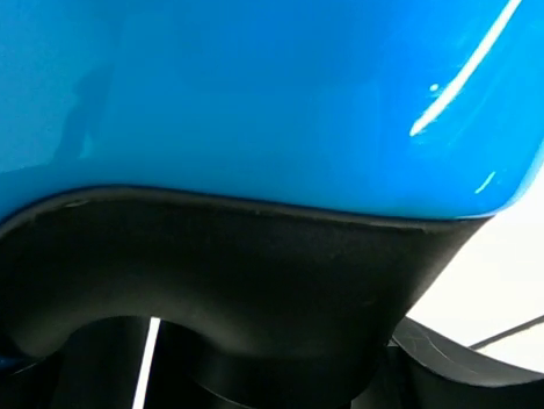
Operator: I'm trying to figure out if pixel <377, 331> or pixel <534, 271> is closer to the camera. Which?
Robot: Pixel <377, 331>.
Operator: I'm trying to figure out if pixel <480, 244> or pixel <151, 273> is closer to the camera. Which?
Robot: Pixel <151, 273>.
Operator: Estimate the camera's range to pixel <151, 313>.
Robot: About 0.065 m.
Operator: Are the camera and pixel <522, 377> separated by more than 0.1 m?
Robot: No.
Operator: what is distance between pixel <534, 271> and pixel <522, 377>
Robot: About 0.300 m.
